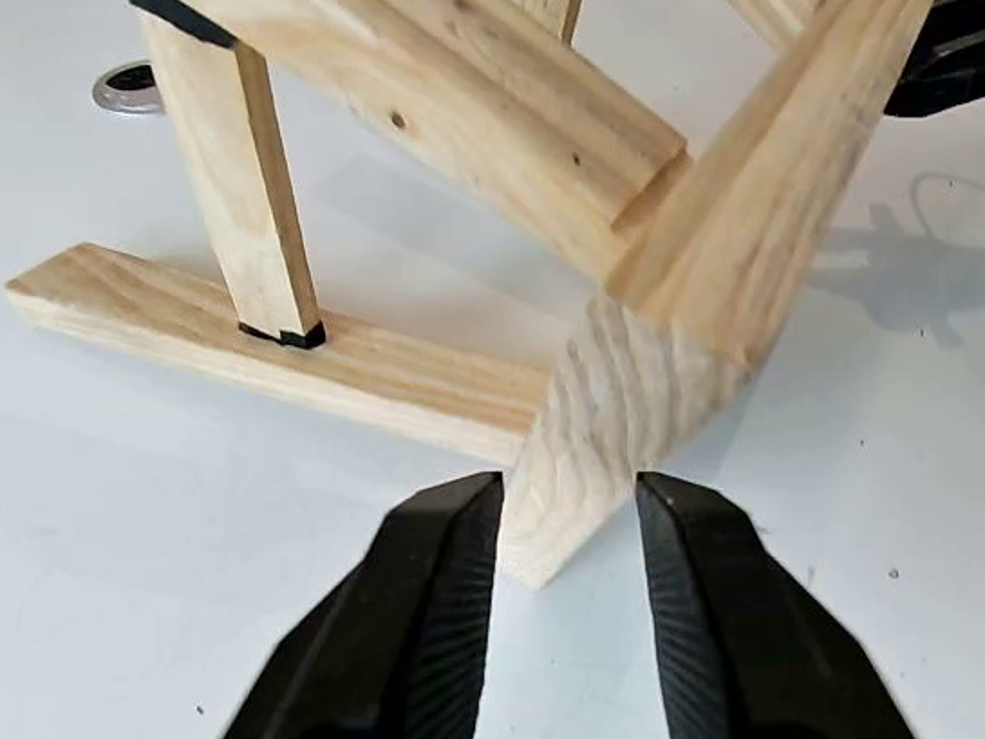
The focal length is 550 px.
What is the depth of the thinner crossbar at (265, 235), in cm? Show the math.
Physical size ≈ 9.2 cm
Endpoints: (200, 40), (302, 345)
Size in pixels = sqrt((302 - 200)^2 + (345 - 40)^2) = 322 px
Depth = focal length * physical size / size in pixels = 550 * 9.2 / 322 = 15.7 cm
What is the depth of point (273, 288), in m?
0.18
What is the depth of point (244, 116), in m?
0.14
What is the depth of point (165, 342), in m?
0.20
